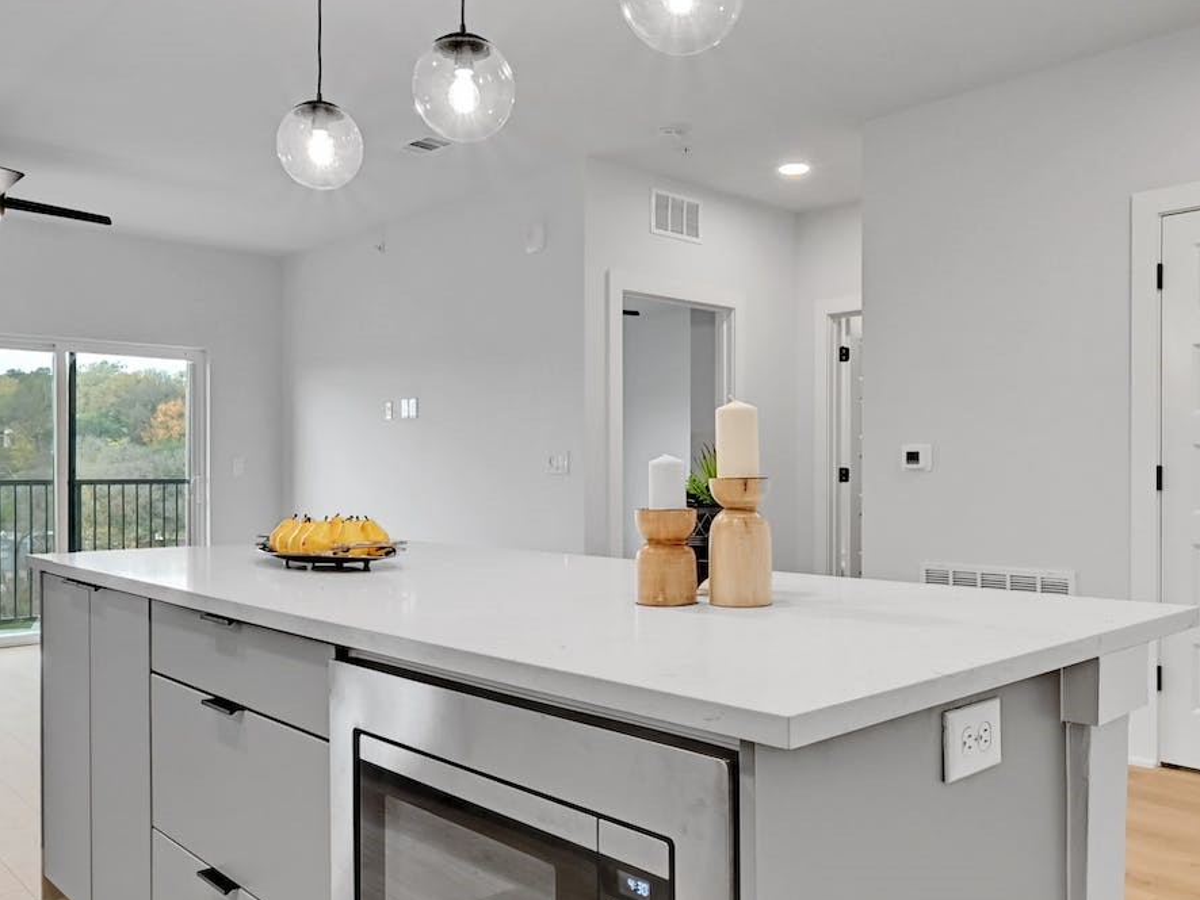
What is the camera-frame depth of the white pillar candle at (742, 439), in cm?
149.2
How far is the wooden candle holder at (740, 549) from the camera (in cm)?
159.4
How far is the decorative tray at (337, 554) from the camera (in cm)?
223.8
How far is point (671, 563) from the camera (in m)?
1.61
